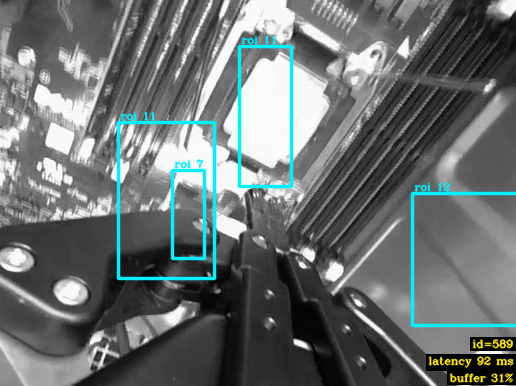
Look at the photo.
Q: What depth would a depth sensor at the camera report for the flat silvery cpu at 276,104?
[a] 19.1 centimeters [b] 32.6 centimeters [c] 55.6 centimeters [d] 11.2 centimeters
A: a
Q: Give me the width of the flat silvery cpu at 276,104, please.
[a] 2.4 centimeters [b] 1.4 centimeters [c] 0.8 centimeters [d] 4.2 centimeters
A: d
